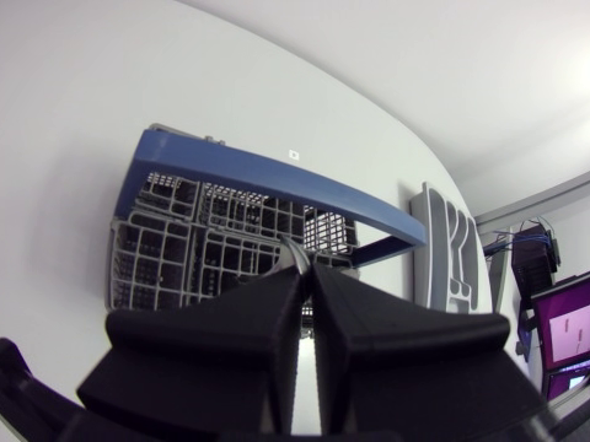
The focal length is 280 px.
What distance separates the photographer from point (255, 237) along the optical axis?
0.719ft

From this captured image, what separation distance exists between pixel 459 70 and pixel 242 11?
0.52 m

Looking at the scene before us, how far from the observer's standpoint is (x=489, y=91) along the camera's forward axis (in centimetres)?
55.2

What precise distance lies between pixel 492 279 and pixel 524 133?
0.75 metres

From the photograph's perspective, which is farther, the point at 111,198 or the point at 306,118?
the point at 306,118

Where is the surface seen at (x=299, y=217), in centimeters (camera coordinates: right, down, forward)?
(0.4, -0.3, 25.3)

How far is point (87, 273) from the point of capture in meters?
0.23

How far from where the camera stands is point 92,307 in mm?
222

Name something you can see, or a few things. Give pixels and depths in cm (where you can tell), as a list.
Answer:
- drawer organizer [449, 246]
- flat blue hoop handle [294, 172]
- cutlery basket [198, 233]: 19.5 cm

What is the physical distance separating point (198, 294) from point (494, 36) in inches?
28.23

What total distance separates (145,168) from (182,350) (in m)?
0.09

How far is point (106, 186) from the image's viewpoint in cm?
26.3

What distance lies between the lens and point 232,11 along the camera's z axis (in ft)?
1.41

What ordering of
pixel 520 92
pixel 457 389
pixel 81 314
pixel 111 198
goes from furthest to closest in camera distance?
pixel 520 92
pixel 111 198
pixel 81 314
pixel 457 389

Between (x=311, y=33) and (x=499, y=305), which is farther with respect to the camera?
(x=499, y=305)

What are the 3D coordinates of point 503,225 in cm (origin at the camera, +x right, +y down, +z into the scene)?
(72.0, 2.9, 77.2)

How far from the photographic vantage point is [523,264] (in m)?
0.98

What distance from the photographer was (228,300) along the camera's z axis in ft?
0.21
